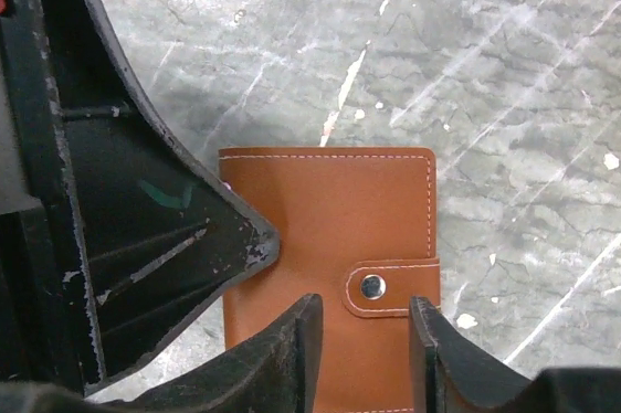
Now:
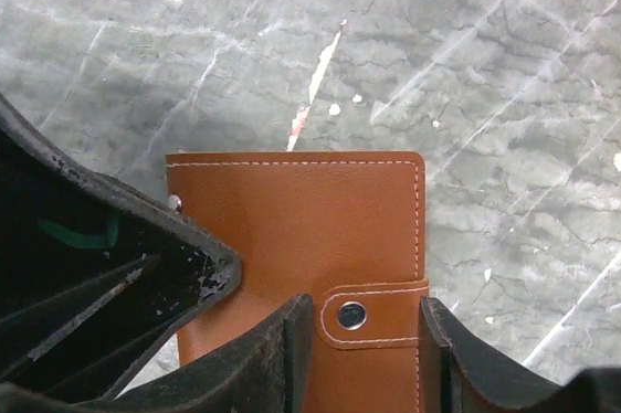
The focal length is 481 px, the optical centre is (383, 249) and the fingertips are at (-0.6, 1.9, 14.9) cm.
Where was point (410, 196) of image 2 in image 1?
[423, 185]
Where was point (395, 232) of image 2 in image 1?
[409, 216]
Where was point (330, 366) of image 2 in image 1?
[353, 333]
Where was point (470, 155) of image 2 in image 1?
[476, 154]
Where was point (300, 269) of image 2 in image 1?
[328, 247]
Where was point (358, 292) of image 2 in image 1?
[378, 267]
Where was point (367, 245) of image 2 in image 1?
[386, 227]
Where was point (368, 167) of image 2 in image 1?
[387, 160]
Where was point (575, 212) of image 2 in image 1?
[570, 205]
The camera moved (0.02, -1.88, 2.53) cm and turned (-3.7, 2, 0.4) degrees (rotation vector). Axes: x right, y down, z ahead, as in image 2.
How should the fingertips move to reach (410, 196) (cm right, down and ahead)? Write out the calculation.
In image 1: (423, 185)
Lens distortion: small
Corrected for the turn = (423, 185) rotated by (3.7, -2, -0.4) degrees = (406, 153)
Parallax in y = 153 − 196 = -43 px
Pixels from centre = 153 − 249 = -96 px
Depth = (focal length × move down − pixels from centre × move ahead) / parallax = (481 × (-1.88) − (-96) × 2.53) / (-43) = (-904.28 − (-242.88)) / (-43) = -661.4 / (-43) = 15.4 cm
Right of the camera = (x − centre x) × depth / focal length = (410 − 383) × 15.4 / 481 = 0.9 cm
Down from the camera = (y − centre y) × depth / focal length = (196 − 249) × 15.4 / 481 = -1.7 cm
From the fingertips = (right, down, depth) − fingertips = (0.9, -1.7, 15.4) − (-0.6, 1.9, 14.9) = (1.5, -3.6, 0.5) cm
Between the fingers? no
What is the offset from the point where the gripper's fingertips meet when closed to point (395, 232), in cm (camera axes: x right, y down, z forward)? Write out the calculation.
In image 1: (409, 216)
Lens distortion: small
Corrected for the turn = (409, 216) rotated by (3.7, -2, -0.4) degrees = (392, 185)
Parallax in y = 185 − 232 = -47 px
Pixels from centre = 185 − 249 = -64 px
Depth = (focal length × move down − pixels from centre × move ahead) / parallax = (481 × (-1.88) − (-64) × 2.53) / (-47) = (-904.28 − (-161.92)) / (-47) = -742.36 / (-47) = 15.8 cm
Right of the camera = (x − centre x) × depth / focal length = (395 − 383) × 15.8 / 481 = 0.4 cm
Down from the camera = (y − centre y) × depth / focal length = (232 − 249) × 15.8 / 481 = -0.6 cm
From the fingertips = (right, down, depth) − fingertips = (0.4, -0.6, 15.8) − (-0.6, 1.9, 14.9) = (1.0, -2.5, 0.9) cm
Between the fingers? no
